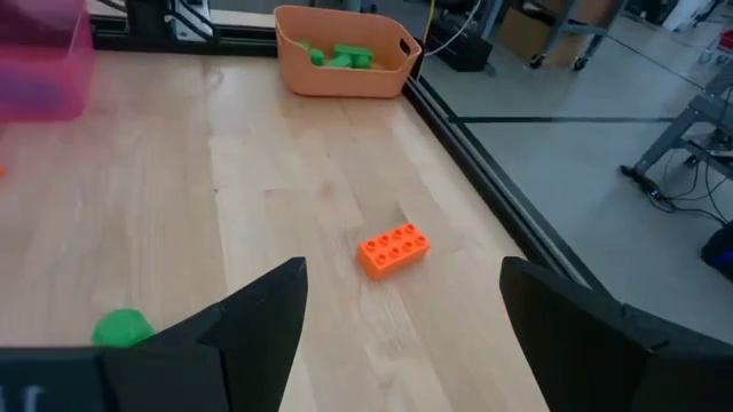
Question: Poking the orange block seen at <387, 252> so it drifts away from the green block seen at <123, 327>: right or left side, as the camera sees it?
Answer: Left.

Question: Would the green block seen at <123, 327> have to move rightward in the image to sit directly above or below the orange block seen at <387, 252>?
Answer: Yes.

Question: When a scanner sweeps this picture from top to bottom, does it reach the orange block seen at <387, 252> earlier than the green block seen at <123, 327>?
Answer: Yes.

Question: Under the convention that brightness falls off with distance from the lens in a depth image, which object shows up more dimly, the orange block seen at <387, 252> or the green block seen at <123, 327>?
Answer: The orange block.

